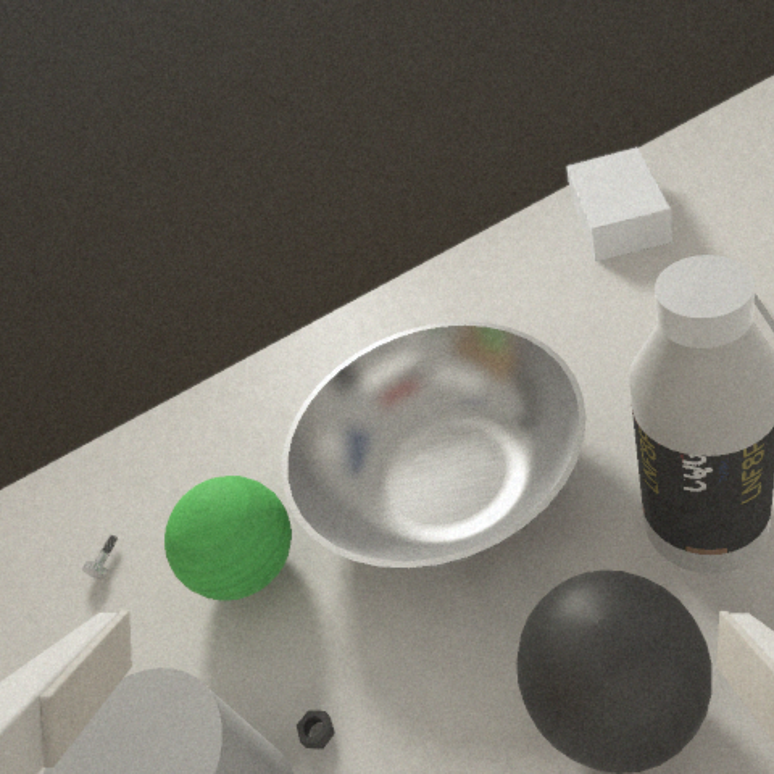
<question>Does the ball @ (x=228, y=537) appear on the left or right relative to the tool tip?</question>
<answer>Left, I think.</answer>
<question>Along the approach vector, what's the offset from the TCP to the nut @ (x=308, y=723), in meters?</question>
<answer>Around 0.17 metres to go.</answer>
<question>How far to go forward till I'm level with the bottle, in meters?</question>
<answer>Something like 0.12 metres.</answer>
